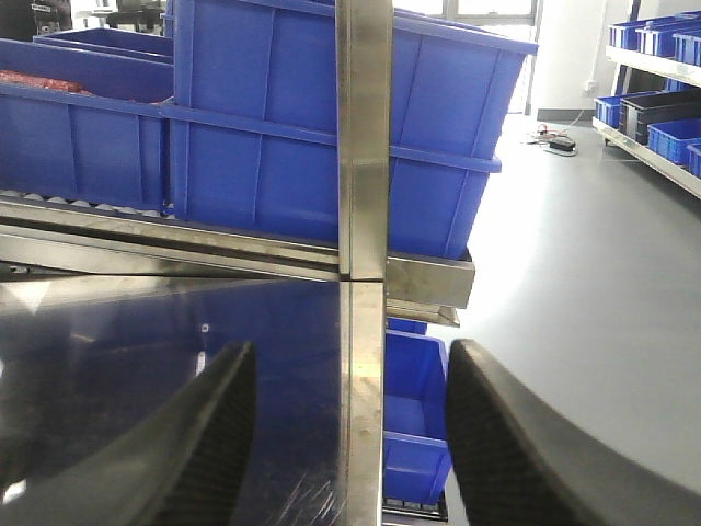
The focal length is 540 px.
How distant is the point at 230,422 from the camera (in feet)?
0.319

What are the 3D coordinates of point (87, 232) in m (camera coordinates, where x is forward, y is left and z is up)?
(0.775, 0.373, 0.019)

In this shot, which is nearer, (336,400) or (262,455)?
(262,455)

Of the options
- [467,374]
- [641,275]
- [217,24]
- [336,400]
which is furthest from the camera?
[641,275]

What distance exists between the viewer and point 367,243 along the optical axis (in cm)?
71.0

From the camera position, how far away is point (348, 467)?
442 millimetres

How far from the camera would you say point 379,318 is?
643 mm

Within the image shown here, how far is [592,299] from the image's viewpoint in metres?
2.259

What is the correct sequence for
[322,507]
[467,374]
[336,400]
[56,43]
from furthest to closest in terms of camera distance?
1. [56,43]
2. [336,400]
3. [322,507]
4. [467,374]

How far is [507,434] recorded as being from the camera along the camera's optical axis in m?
0.084

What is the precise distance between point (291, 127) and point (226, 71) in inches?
4.37

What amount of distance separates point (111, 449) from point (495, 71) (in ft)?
2.347

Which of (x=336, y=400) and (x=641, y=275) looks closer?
(x=336, y=400)

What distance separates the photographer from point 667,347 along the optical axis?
6.389 feet

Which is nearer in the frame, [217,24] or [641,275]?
[217,24]

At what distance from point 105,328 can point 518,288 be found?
199.6cm

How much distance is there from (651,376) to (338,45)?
5.558 ft

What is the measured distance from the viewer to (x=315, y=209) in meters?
0.795

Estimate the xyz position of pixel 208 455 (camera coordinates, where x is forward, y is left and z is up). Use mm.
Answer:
(84, 22, -32)

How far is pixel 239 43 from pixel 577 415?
1.477 metres

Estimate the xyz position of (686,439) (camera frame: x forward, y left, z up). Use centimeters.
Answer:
(154.8, -95.6, -55.1)

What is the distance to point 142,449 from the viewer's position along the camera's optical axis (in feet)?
0.245

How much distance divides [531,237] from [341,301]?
2357mm
